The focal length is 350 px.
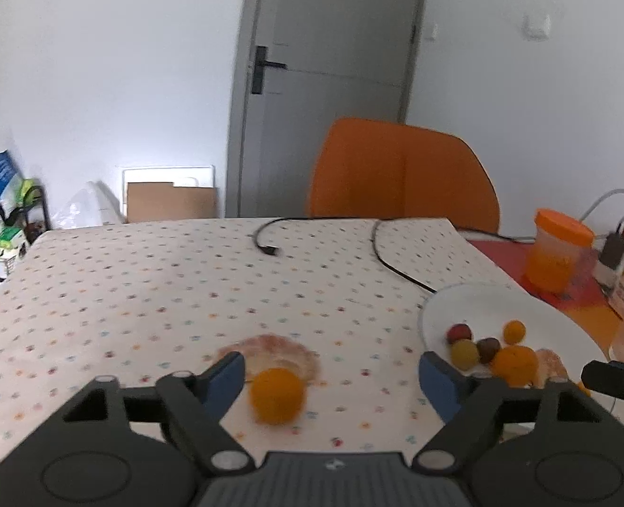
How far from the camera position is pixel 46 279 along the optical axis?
0.332 m

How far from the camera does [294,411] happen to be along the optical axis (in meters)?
0.216

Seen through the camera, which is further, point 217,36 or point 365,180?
point 217,36

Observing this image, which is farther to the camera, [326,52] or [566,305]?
[326,52]

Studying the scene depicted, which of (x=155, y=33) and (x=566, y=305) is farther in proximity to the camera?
(x=155, y=33)

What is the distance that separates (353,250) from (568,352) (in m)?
0.301

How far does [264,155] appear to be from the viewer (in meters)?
1.643

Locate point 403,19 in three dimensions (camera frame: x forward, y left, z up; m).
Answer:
(1.454, -0.438, 1.200)

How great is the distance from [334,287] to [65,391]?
11.36 inches

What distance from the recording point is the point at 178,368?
0.256 metres

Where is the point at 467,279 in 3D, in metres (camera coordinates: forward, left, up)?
(0.438, -0.208, -0.034)

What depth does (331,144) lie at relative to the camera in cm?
70.2

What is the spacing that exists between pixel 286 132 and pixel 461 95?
81.4 centimetres

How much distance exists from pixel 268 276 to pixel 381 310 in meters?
0.130

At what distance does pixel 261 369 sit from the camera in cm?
25.2

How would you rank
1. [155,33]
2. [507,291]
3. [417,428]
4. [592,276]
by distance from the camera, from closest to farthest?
[417,428], [507,291], [592,276], [155,33]

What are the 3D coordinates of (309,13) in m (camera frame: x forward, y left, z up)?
(1.364, 0.032, 1.120)

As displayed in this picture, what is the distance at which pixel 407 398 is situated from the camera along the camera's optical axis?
24.9 centimetres

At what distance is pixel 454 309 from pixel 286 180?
148.6 centimetres

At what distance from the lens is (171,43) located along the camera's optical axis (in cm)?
129.4

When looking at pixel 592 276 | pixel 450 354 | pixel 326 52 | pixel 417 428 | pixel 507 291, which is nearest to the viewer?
pixel 417 428

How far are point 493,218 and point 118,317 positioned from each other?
776 mm

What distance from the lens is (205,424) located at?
71 mm
